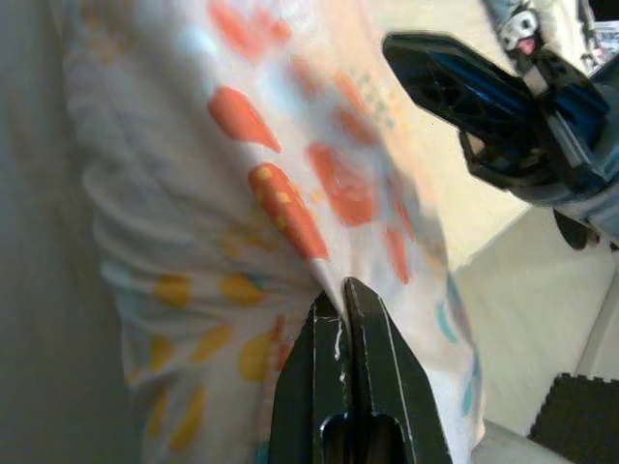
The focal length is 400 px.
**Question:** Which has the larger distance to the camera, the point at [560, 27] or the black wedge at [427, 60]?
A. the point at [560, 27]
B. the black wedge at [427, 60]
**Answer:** A. the point at [560, 27]

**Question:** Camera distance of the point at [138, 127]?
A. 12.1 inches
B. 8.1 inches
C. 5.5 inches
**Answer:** C. 5.5 inches

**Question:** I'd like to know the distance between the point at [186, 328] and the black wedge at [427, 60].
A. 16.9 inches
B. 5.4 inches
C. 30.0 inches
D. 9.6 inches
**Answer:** B. 5.4 inches

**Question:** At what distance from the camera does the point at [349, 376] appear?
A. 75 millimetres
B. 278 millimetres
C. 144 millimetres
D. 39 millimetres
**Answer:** A. 75 millimetres

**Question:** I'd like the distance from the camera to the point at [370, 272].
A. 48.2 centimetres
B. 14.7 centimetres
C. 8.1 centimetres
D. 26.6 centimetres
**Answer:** B. 14.7 centimetres

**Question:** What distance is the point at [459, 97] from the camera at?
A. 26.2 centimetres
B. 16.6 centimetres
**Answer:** B. 16.6 centimetres

